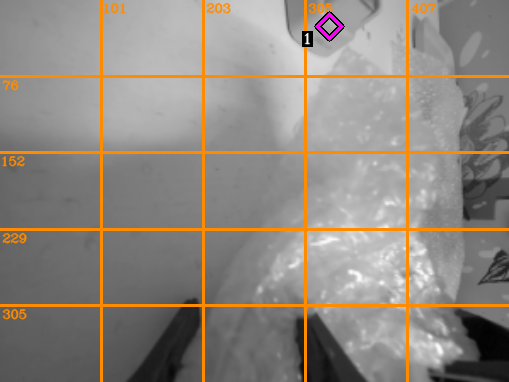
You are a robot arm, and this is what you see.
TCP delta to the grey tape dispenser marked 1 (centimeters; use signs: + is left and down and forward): (-6, -11, +10)
